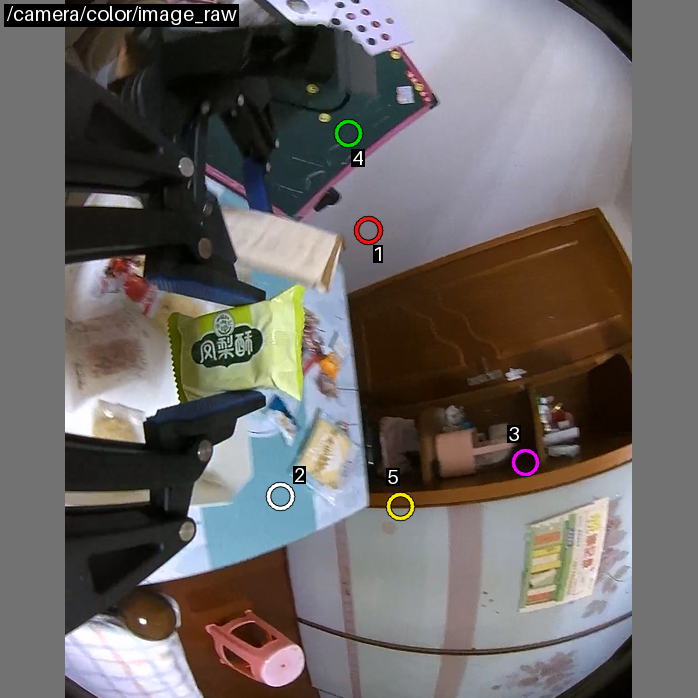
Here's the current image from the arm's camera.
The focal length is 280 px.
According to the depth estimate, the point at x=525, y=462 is 78.8 centimetres from the camera.
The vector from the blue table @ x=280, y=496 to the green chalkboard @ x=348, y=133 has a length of 96.6 centimetres.
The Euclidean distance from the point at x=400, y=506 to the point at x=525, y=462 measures 47.6 centimetres.
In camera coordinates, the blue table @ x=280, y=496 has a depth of 40.3 centimetres.
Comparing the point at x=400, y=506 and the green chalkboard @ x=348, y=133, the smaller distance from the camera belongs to the green chalkboard @ x=348, y=133.
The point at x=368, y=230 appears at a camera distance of 141.7 centimetres.
